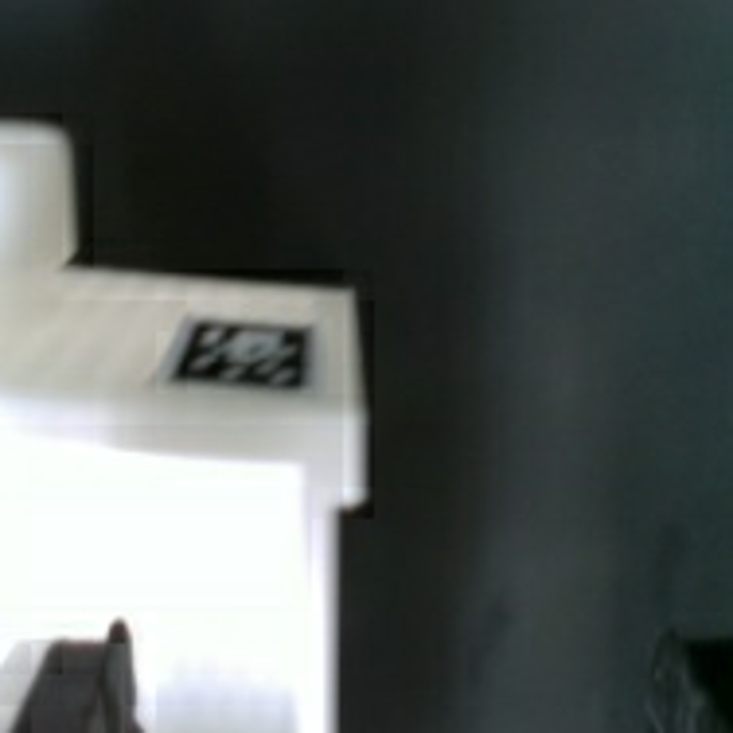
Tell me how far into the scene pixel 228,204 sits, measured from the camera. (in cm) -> 12.4
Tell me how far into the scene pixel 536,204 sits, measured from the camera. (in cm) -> 12.8
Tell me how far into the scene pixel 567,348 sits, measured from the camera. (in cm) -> 13.3
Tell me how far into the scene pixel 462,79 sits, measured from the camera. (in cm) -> 12.3
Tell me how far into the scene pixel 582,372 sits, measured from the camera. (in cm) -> 13.4
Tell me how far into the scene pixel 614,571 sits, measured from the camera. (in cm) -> 14.2
